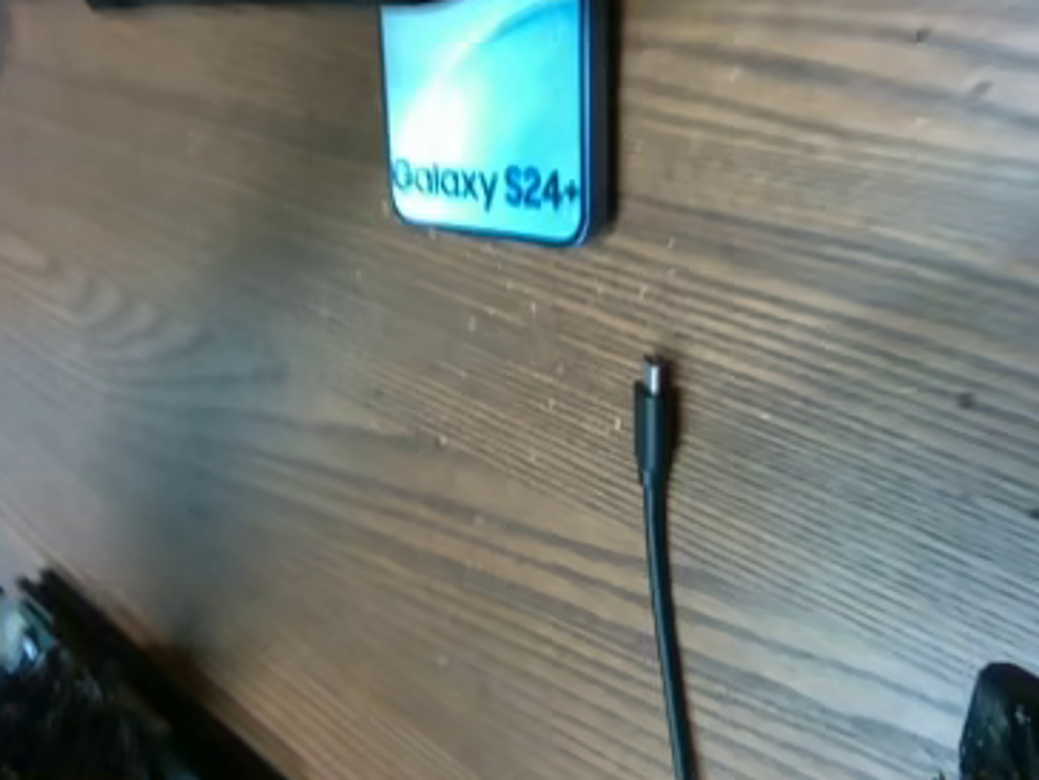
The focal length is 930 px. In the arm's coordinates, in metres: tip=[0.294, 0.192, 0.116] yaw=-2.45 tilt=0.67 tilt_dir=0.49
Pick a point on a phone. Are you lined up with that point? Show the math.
Phone: pixel (499, 83)
Where the gripper would land if lowered straight down: (928, 396)
Error right in the image ≈ -0.105 m
Error up in the image ≈ 0.062 m
Image right, in the arm's axes = (cos(yaw), sin(yaw)) = (cos(-2.45), sin(-2.45)) = (-0.770, -0.638)
Image up, in the arm's axes = (-sin(yaw), cos(yaw)) = (0.638, -0.770)
Move = error right * image right + error up * image up = -0.105 * (-0.770, -0.638) + 0.062 * (0.638, -0.770) = (0.120, 0.019) m
Goal = tip + move = (0.294, 0.192) + (0.120, 0.019) = (0.414, 0.211) m
Length of the move = sqrt(0.120^2 + 0.019^2) = 0.121 m
Lined up (within 0.02 m)? 0.121 >= 0.02, so no
